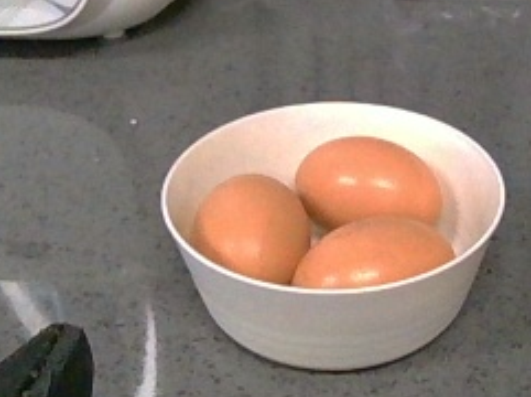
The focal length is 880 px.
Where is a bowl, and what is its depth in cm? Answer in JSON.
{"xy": [336, 329], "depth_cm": 27.5}
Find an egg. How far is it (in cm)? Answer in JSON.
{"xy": [252, 228], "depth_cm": 30.0}
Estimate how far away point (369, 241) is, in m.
0.29
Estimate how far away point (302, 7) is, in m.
0.58
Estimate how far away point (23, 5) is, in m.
0.48
